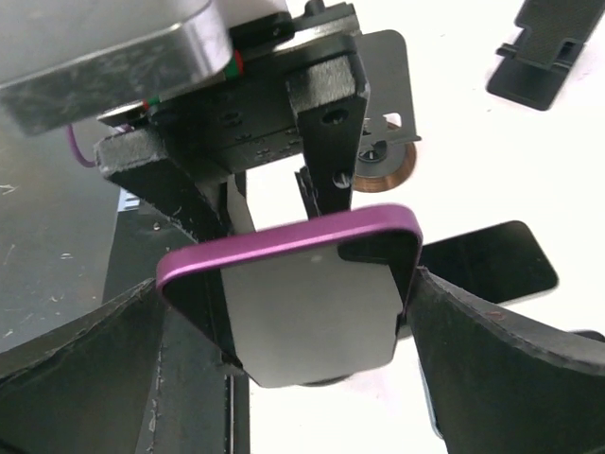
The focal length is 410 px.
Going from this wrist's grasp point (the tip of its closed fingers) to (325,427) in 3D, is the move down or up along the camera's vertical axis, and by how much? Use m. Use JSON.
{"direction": "down", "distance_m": 0.139}

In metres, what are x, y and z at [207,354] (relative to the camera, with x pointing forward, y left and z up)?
(0.359, 0.085, -0.113)

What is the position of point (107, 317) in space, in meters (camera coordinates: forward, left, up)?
(0.095, 0.047, -0.022)

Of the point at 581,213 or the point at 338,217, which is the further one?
the point at 581,213

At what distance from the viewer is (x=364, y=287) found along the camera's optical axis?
0.124 m

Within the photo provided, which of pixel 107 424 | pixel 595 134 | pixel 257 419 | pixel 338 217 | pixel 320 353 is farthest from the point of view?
pixel 595 134

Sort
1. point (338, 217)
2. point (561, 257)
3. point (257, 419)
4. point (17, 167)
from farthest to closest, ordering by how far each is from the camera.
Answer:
point (17, 167), point (561, 257), point (257, 419), point (338, 217)

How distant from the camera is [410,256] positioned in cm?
11.2

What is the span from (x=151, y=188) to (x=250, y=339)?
2.51 inches

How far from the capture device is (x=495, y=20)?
0.526m

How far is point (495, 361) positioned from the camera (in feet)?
0.253

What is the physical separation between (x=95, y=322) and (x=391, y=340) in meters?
0.118

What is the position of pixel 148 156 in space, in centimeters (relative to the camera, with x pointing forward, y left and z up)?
(11.3, 4.3, 2.0)

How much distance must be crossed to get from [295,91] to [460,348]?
7.8cm

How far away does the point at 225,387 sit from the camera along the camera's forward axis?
13.53 inches

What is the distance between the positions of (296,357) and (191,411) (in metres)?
0.212

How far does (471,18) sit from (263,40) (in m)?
0.522

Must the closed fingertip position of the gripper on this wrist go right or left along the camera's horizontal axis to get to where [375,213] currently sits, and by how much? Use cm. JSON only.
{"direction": "right", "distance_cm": 2.5}

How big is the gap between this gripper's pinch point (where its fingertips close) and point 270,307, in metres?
0.023

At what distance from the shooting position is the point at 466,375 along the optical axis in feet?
0.278

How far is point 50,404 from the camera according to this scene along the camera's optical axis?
0.063m

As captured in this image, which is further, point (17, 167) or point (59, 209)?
point (17, 167)

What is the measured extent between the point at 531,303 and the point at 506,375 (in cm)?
32.3

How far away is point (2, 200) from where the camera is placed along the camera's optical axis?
0.472 metres

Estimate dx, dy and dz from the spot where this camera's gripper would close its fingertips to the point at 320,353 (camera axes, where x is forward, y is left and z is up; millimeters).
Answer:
(24, -14, -34)

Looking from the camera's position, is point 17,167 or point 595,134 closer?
point 595,134

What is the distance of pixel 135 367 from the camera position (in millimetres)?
99
